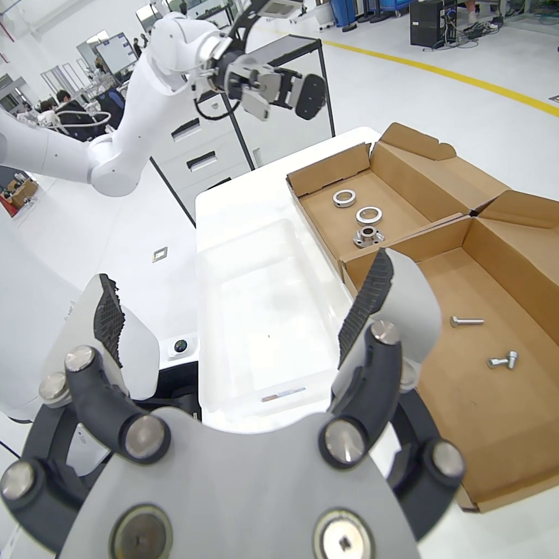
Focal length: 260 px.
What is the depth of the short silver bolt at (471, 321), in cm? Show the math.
True size ~ 4.7 cm
Opposite edges: (449, 321), (484, 321)
Apparent size = 484 - 449 = 35 px
Distance = focal length * true size / apparent size = 260 * 4.7 / 35 = 34.9 cm
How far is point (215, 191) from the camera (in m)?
0.899
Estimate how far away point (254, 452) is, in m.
0.055
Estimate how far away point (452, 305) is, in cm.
37.7
